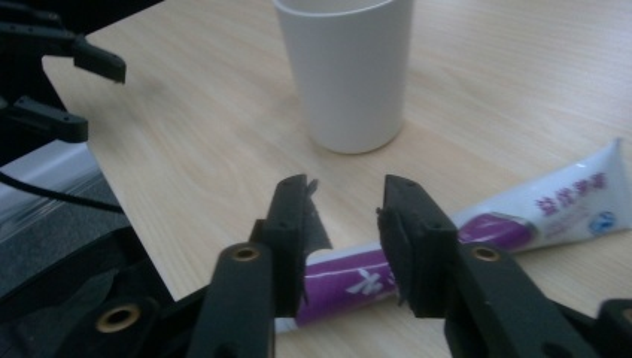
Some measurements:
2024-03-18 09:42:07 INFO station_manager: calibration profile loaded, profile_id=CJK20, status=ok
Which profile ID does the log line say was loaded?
The loaded profile ID was CJK20.
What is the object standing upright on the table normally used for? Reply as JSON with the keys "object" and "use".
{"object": "white cup", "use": "holding drinks"}
Tell me the distance from the viewpoint to the white-and-purple toothpaste tube near <520, 214>. (Unit: metres) Round it. Digits only.
0.14
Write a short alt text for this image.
Gripper over tube near white cup
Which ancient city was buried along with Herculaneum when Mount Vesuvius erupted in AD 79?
Pompeii
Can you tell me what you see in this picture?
Black gripper fingers are positioned over a white-and-purple tube lying on a light wood-grain table, with a white cup standing behind it.
Would you say the spot at <330, 42> sits under 0.23 m away from the camera?
yes
